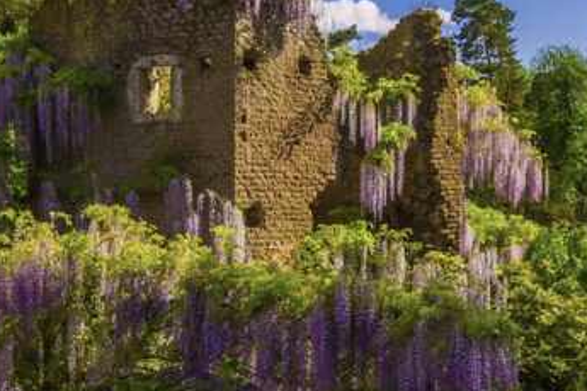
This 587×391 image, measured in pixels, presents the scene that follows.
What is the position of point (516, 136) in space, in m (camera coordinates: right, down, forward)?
(4.53, -1.19, 18.99)

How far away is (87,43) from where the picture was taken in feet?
57.6

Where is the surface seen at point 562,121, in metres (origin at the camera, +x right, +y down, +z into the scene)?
(9.34, -2.58, 32.35)

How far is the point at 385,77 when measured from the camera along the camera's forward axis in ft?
58.1

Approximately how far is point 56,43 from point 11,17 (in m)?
23.8

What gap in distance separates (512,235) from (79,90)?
346 inches

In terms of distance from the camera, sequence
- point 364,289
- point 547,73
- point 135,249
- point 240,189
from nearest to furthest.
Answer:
point 364,289
point 135,249
point 240,189
point 547,73

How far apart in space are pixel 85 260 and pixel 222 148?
4.55 m

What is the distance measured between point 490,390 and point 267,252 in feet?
24.9

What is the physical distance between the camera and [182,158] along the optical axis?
1592 centimetres

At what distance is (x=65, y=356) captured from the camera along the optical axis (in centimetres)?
1184

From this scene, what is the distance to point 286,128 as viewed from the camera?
16.2 metres

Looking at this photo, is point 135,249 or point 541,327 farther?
point 541,327

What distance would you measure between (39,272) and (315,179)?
6.35m

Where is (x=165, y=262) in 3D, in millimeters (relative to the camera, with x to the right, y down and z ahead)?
(-1492, 794, 11245)

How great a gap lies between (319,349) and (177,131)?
728cm

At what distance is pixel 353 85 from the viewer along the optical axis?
55.8ft

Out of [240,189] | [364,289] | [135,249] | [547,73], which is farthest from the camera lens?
[547,73]

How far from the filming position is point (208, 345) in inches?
417

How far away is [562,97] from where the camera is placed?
32590mm

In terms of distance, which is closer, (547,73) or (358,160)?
(358,160)

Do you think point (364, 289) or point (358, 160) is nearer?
point (364, 289)

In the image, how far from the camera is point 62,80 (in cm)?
1701
